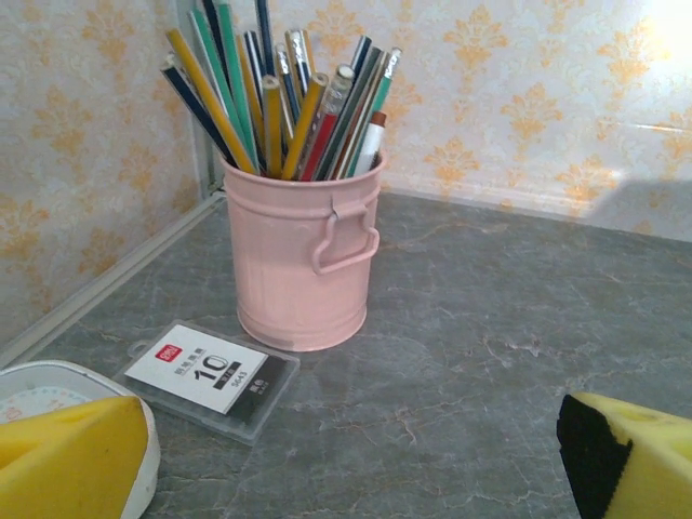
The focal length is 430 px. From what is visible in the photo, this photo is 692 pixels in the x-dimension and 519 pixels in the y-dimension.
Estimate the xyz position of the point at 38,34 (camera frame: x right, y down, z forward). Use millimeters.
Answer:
(-216, -162, 302)

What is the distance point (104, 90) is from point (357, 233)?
0.930 feet

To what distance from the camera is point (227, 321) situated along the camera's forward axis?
0.291m

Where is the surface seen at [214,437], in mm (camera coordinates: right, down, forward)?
(-64, 90, 216)

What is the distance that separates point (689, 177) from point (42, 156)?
0.587 meters

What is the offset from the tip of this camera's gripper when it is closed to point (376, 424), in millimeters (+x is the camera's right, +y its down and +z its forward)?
(18, 53, 134)

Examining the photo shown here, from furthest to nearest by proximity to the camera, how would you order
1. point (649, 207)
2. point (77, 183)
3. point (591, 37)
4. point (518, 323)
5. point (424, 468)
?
point (649, 207)
point (591, 37)
point (77, 183)
point (518, 323)
point (424, 468)

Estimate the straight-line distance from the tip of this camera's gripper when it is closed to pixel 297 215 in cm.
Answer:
13.8

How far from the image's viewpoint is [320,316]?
0.257 metres

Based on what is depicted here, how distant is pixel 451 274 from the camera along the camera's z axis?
0.353m

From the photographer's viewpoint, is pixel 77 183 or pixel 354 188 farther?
pixel 77 183

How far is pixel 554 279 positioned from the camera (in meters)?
0.353

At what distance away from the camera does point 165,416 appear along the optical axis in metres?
0.224

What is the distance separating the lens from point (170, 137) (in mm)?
465

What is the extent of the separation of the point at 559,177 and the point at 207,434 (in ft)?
1.395

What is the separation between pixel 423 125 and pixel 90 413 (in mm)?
445

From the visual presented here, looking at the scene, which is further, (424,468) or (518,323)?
(518,323)

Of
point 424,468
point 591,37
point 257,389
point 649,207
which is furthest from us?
point 649,207

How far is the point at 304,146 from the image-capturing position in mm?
203

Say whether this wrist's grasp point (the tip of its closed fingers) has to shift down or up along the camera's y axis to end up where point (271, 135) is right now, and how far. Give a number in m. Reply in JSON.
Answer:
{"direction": "up", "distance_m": 0.093}

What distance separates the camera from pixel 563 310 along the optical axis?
318 millimetres

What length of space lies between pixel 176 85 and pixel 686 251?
46.7cm

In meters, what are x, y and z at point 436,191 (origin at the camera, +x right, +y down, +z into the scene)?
(0.112, -0.080, 0.497)

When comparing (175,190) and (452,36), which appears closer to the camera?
(452,36)

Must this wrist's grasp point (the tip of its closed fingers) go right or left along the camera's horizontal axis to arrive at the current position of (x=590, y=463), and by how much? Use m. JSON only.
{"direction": "right", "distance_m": 0.046}

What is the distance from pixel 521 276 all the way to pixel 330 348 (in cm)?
18.4

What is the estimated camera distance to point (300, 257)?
0.759 ft
